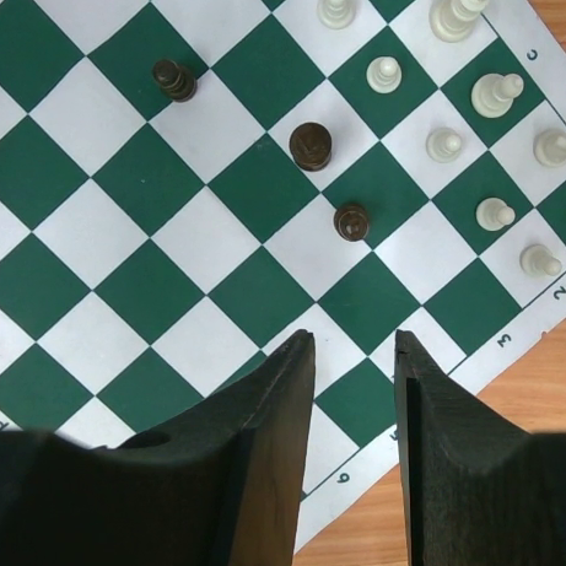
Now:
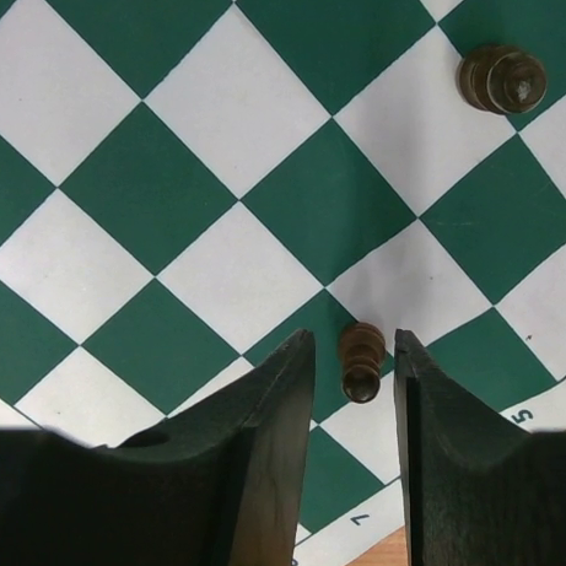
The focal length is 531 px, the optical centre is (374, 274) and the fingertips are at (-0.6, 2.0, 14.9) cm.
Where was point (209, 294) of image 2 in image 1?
[185, 356]
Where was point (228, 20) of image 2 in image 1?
[202, 194]
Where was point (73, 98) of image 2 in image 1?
[108, 238]
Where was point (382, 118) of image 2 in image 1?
[292, 244]
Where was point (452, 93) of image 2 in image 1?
[332, 229]
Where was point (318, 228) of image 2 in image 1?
[254, 311]
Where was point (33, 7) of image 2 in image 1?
[90, 189]
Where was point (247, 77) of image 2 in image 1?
[212, 224]
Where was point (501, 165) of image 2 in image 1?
[365, 269]
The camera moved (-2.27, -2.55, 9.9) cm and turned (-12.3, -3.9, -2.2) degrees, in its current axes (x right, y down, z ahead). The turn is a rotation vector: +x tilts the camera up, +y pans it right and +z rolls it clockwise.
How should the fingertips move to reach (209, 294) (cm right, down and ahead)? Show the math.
Same point in image 1: (185, 356)
Lens distortion: small
Corrected for the turn = (185, 356) rotated by (12.3, 3.9, 2.2) degrees = (226, 234)
Shift in y = 234 - 294 = -60 px
Pixels from centre = 234 - 274 = -40 px
Depth = (focal length × move down - pixels from centre × move ahead) / shift = (531 × (-2.55) - (-40) × 9.9) / (-60) = (-1354.05 - (-396)) / (-60) = -958.05 / (-60) = 16.0 cm
Right of the camera = (x - centre x) × depth / focal length = (209 - 374) × 16.0 / 531 = -5.0 cm
Down from the camera = (y - centre y) × depth / focal length = (294 - 274) × 16.0 / 531 = 0.6 cm
Offset = (right, down, depth) - fingertips = (-5.0, 0.6, 16.0) - (-0.6, 2.0, 14.9) = (-4.4, -1.4, 1.1) cm
Between the fingers? no
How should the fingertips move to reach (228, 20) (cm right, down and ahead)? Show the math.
Same point in image 1: (202, 194)
Lens distortion: too large to triangulate
Depth ≈ 13.7 cm
Right of the camera = (x - centre x) × depth / focal length = (228 - 374) × 13.7 / 531 = -3.8 cm
Down from the camera = (y - centre y) × depth / focal length = (20 - 274) × 13.7 / 531 = -6.6 cm
Offset = (right, down, depth) - fingertips = (-3.8, -6.6, 13.7) - (-0.6, 2.0, 14.9) = (-3.2, -8.6, -1.2) cm
Between the fingers? no
